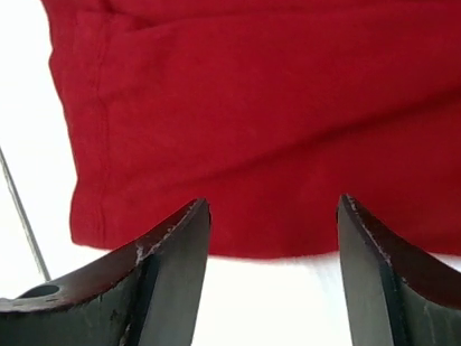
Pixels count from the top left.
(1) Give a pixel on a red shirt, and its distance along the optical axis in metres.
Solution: (376, 46), 0.19 meters
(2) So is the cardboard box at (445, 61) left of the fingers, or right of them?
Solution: can't see any cardboard box
